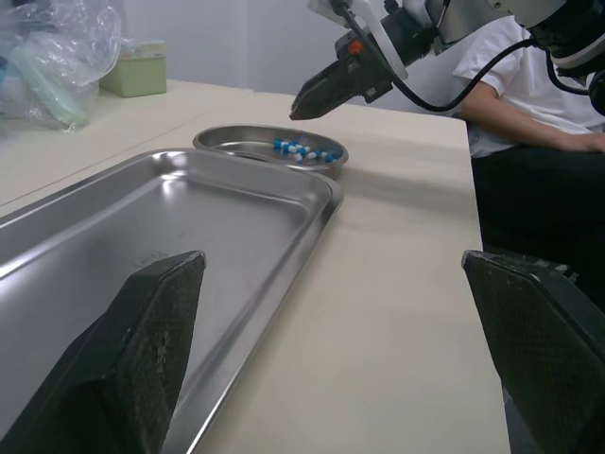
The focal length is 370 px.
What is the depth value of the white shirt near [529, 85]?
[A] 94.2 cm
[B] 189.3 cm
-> A
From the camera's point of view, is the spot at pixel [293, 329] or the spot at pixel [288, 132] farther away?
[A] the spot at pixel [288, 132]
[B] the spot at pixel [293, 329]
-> A
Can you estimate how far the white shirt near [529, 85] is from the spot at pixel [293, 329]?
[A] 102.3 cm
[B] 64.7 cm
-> A
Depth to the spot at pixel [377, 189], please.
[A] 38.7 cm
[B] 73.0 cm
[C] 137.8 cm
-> A
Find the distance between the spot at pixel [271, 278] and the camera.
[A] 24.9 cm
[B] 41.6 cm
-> A
